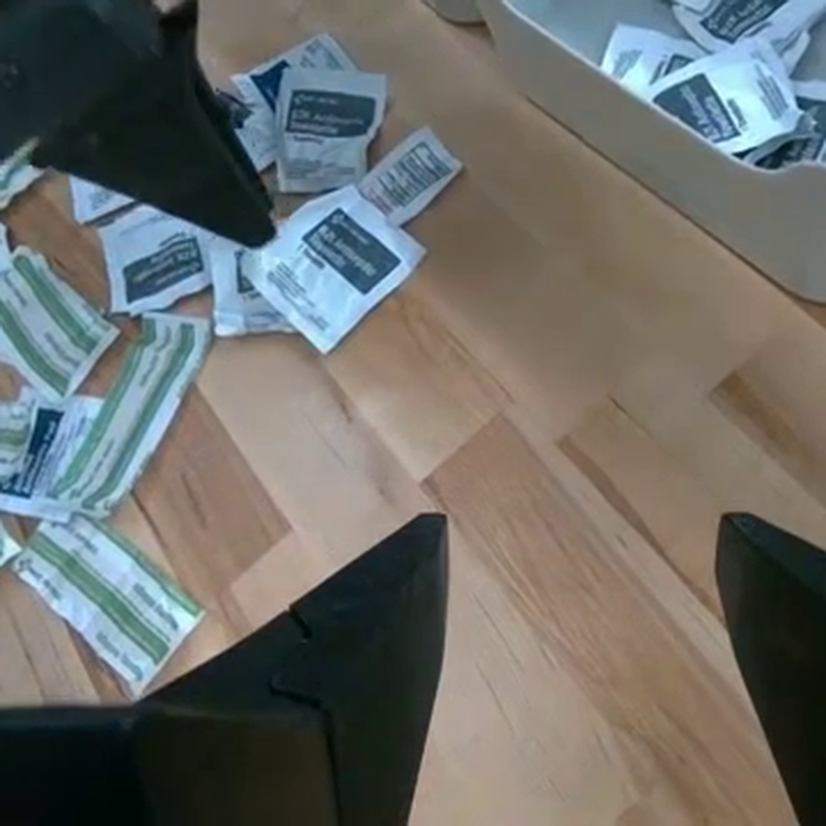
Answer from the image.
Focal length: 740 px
Compared to the green-and-white strip sachet @ [120, 599], is the white sachet @ [333, 102] more to the left or to the right in this photo?
1) left
2) right
Answer:
2)
I'm trying to figure out the layout here. Is the white sachet @ [333, 102] on the left or the right of the green-striped bandage sachet @ [166, 354] in the photo?
1) right
2) left
Answer:
1)
Is the white sachet @ [333, 102] narrower than a width of 21 mm?
1) No
2) Yes
Answer:
1)
Suppose the fingers open to 60 mm. Is the green-and-white strip sachet @ [120, 599] too wide to slip between them?
1) No
2) Yes
Answer:
1)
